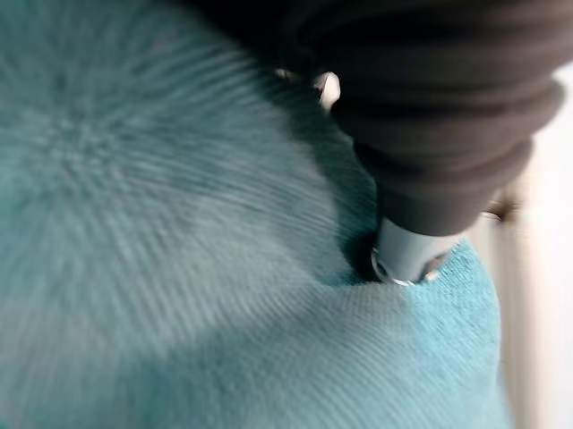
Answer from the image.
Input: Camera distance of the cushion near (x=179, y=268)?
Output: 7.5 centimetres
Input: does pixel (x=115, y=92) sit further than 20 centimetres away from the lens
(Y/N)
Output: N
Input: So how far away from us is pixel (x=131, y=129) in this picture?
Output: 7.5 centimetres
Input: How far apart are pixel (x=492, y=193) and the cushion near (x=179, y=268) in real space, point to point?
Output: 8.8 centimetres
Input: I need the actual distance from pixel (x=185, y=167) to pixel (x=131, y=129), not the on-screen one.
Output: 1.7 centimetres
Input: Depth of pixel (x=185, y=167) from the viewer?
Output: 8.0 centimetres
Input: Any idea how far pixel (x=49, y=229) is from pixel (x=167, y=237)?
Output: 2.6 centimetres
